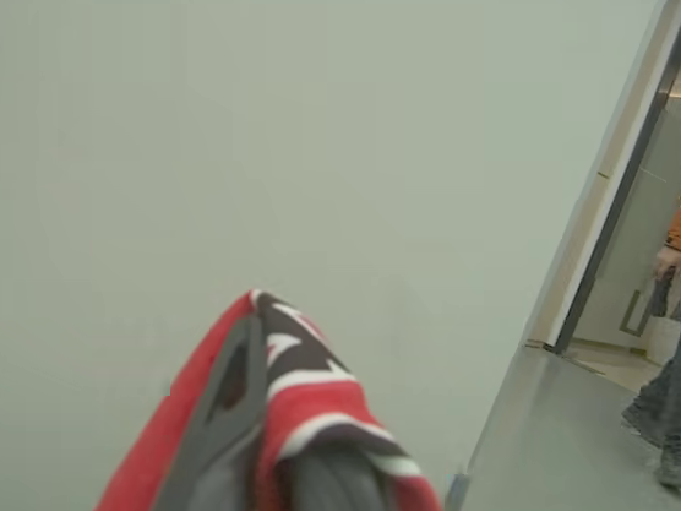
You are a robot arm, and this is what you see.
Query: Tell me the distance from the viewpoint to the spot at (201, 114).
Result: 62.2 cm
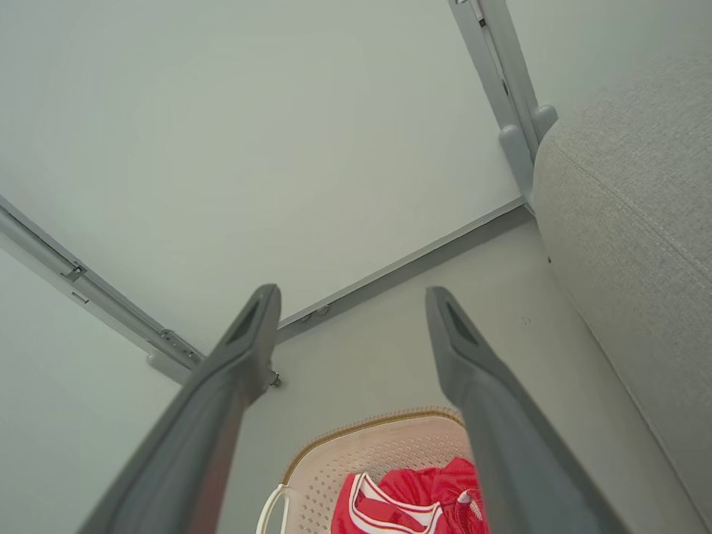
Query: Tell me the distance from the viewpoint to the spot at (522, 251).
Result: 77.5 cm
